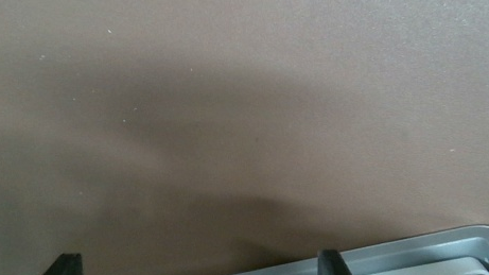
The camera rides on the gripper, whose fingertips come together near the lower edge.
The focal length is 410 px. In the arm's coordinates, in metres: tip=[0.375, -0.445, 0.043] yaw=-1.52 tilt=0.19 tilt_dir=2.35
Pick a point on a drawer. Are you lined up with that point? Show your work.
Drawer: at (437, 272)
Going straight down, the gripper lands at: (222, 205)
Gap right in the image: about 0.100 m
Gap up in the image: about -0.016 m
Image right, in the arm's axes = (cos(yaw), sin(yaw)) = (cos(-1.52), sin(-1.52)) = (0.051, -0.999)
Image up, in the arm's axes = (-sin(yaw), cos(yaw)) = (0.999, 0.051)
Move = gap right * image right + gap up * image up = 0.100 * (0.051, -0.999) + (-0.016) * (0.999, 0.051) = (-0.011, -0.101) m
New position = tip + move = (0.375, -0.445) + (-0.011, -0.101) = (0.364, -0.546) m
Length of the move = sqrt((-0.011)^2 + (-0.101)^2) = 0.102 m
Lined up (within 0.02 m)? 0.102 >= 0.02, so no
